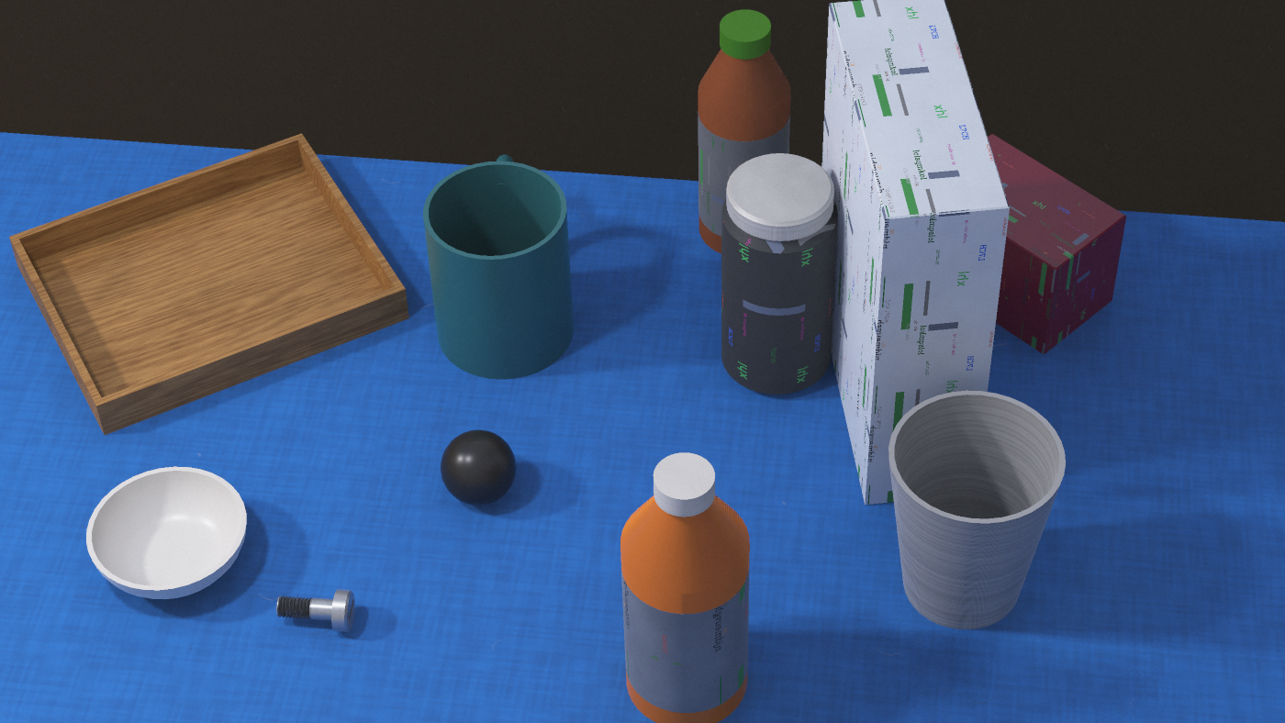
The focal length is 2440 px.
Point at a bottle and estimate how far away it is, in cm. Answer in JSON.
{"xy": [738, 112], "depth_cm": 143.7}
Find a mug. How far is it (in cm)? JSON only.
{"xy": [500, 293], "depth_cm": 140.1}
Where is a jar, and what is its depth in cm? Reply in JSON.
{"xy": [777, 273], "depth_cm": 136.0}
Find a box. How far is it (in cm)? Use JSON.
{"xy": [907, 221], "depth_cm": 122.1}
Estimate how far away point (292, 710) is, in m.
1.293
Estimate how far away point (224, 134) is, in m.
2.078
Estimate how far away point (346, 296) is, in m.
1.500
